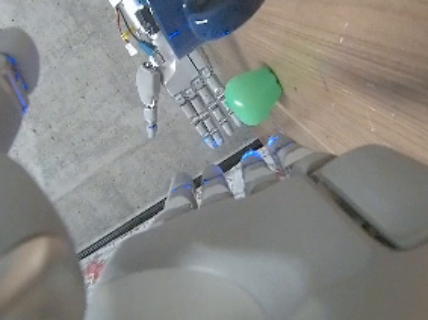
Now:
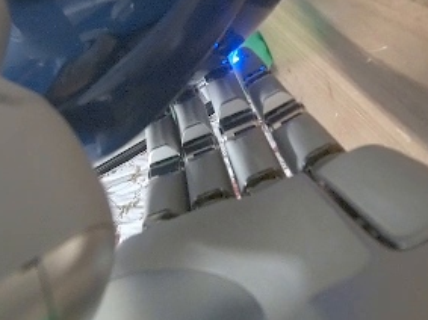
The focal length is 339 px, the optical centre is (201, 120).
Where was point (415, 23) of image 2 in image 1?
out of view
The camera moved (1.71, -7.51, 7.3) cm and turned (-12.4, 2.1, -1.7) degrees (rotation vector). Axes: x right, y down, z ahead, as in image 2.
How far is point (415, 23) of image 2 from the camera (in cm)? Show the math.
In image 1: out of view, so can't triangulate
Depth ≈ 10.9 cm
